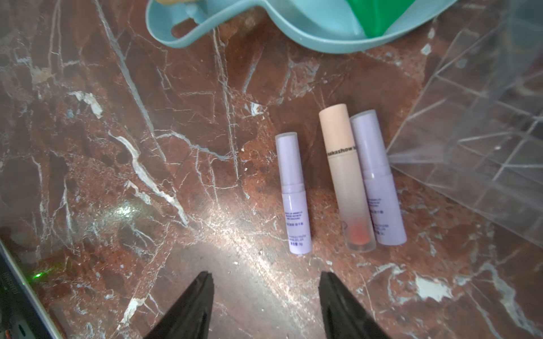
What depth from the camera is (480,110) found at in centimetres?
11.7

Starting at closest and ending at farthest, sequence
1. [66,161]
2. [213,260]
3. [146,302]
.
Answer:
1. [213,260]
2. [146,302]
3. [66,161]

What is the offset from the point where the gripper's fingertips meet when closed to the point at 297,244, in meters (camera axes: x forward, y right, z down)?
(0.040, 0.022, -0.002)

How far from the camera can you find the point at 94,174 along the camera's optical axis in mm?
209

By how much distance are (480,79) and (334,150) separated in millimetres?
95

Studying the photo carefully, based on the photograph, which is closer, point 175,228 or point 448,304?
point 448,304

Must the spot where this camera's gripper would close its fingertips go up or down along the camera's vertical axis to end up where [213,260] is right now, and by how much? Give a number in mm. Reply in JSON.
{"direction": "down", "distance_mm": 25}

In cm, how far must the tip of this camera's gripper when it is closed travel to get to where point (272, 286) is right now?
7.5

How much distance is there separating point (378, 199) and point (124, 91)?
0.803 ft

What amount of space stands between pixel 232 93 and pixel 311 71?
0.066 m

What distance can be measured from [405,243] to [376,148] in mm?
67

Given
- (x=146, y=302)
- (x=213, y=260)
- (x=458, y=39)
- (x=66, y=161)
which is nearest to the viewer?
(x=458, y=39)

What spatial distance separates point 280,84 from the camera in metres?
0.151

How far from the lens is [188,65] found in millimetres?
173

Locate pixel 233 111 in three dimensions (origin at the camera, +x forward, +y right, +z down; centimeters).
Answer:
(16.3, -2.7, -4.7)

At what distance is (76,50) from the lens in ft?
0.690

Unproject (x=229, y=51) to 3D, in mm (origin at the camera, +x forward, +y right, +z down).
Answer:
(162, -30, -94)

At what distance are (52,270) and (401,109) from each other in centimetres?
39.9

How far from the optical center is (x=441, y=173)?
12.4 centimetres

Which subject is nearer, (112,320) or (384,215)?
(384,215)

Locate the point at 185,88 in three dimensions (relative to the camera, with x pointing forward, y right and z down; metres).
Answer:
(0.175, -0.072, -0.070)

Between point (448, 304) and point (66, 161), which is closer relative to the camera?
point (448, 304)

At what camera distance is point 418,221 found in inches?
5.10

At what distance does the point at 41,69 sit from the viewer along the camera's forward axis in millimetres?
227

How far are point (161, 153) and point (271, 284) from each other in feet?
0.490

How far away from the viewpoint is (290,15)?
137 millimetres

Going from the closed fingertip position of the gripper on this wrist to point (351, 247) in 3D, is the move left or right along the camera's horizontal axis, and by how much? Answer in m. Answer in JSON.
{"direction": "right", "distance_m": 0.058}
